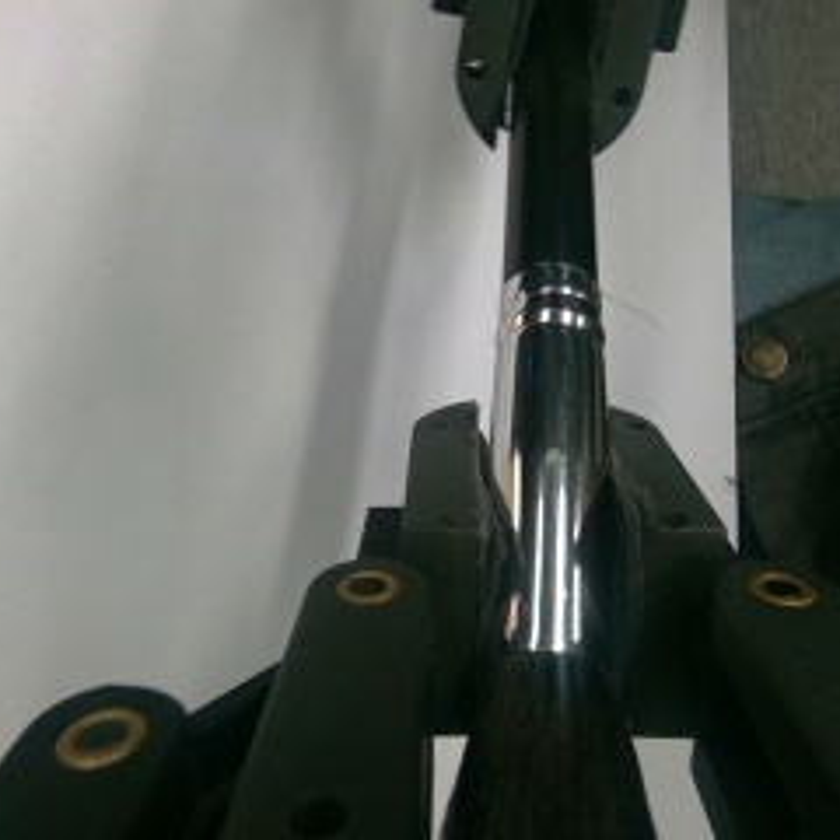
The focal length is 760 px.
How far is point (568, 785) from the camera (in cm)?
6.6
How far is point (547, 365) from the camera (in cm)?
9.4
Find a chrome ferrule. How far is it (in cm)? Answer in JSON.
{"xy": [547, 435], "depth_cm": 9.2}
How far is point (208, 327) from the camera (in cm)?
17.6
